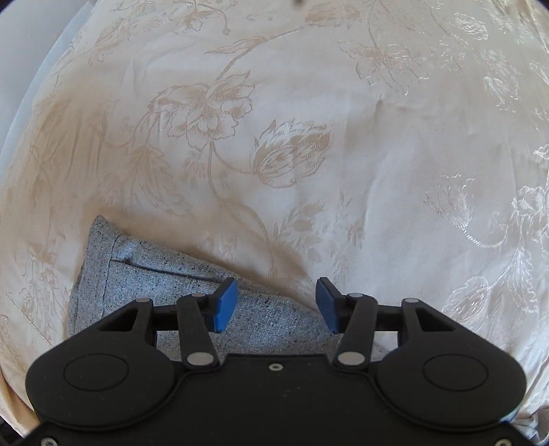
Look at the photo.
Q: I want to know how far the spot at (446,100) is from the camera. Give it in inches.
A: approximately 6.2 in
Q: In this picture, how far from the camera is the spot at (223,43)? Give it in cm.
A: approximately 18.6 cm
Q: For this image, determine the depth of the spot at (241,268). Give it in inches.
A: approximately 6.8 in
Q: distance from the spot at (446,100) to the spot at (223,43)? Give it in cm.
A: approximately 20.2 cm
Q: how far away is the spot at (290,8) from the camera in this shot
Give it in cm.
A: approximately 18.1 cm
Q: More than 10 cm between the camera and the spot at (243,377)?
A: no
